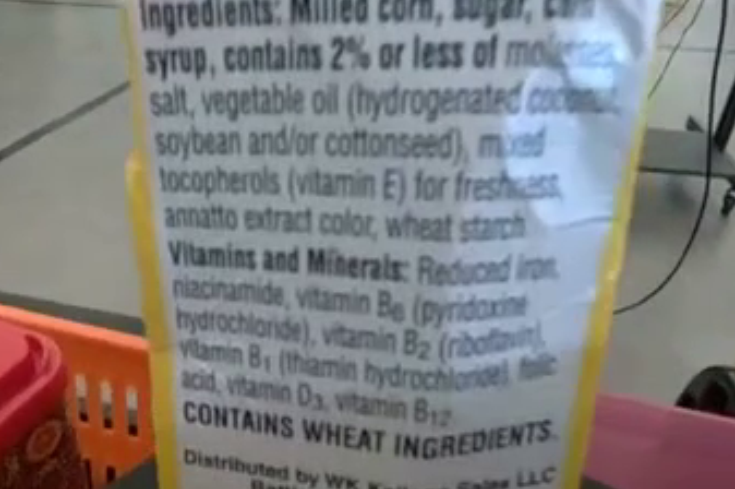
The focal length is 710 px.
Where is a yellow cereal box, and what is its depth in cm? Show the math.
Location: (384, 313)
Edge pixels: (147, 331), (607, 331)
Size in the image = 607 − 147 = 460 px
Physical size ≈ 4.1 cm
Depth = focal length × physical size / size in the image = 710 × 4.1 / 460 = 6.3 cm
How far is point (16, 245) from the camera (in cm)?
204.6
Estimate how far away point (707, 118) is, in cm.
254.8
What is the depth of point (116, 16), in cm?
442.1
